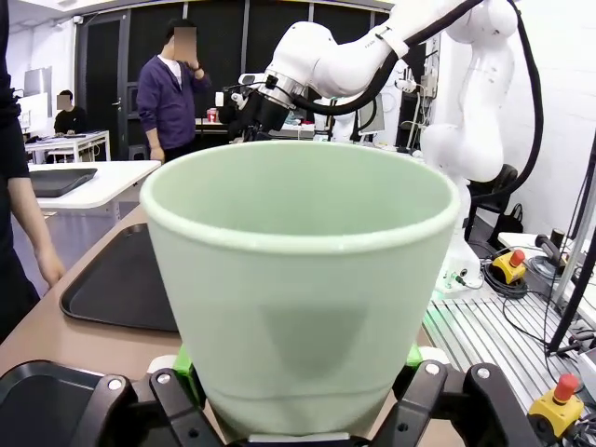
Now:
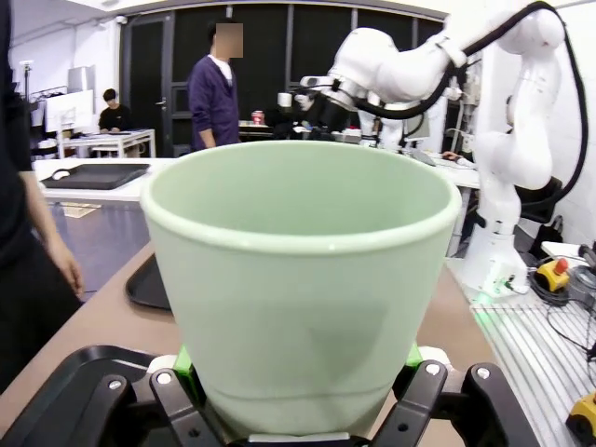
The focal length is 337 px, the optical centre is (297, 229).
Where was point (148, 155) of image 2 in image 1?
[103, 157]
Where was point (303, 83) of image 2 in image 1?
[240, 81]
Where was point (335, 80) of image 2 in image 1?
[270, 77]
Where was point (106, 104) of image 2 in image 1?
[62, 107]
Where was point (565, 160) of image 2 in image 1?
[520, 149]
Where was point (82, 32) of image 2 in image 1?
[40, 33]
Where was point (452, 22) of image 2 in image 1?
[395, 13]
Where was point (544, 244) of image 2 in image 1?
[500, 235]
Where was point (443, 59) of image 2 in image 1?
[384, 50]
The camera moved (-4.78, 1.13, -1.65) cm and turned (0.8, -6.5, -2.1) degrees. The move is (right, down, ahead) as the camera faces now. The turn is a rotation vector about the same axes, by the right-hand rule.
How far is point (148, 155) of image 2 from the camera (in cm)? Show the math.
Same point in image 1: (103, 157)
Lens distortion: too large to triangulate
Depth ≈ 390.4 cm
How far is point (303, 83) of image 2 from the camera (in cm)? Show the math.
Same point in image 1: (240, 81)
Lens distortion: too large to triangulate
Depth ≈ 68.7 cm
